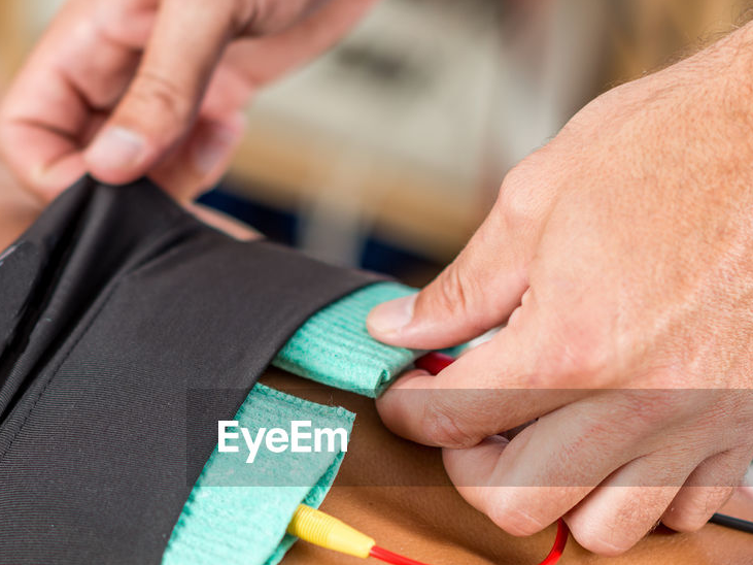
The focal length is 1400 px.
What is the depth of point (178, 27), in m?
0.848
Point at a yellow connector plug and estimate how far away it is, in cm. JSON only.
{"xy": [329, 532], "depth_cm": 59.3}
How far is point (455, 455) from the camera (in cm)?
67.8
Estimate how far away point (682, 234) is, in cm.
61.6
